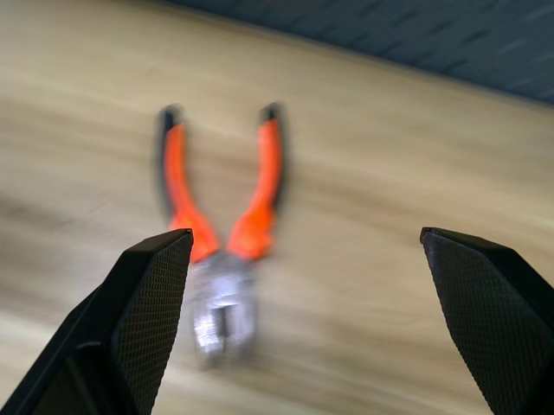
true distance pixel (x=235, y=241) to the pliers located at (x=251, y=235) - 1 centimetre
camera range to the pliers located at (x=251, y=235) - 18 centimetres
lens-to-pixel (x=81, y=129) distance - 22 centimetres
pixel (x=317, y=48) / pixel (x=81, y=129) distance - 18 centimetres
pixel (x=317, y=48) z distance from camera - 27 centimetres
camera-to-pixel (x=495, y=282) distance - 7 centimetres
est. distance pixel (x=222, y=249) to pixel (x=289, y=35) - 18 centimetres
